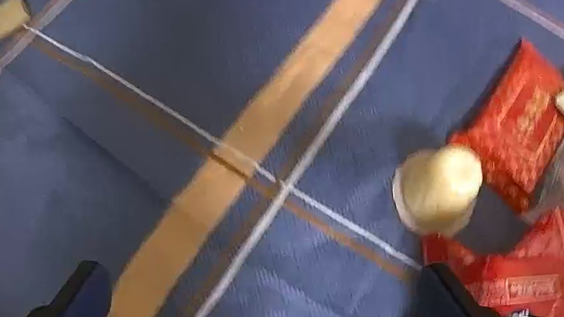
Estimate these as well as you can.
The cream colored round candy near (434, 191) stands 35mm high.
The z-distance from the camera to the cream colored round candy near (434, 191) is 170mm.
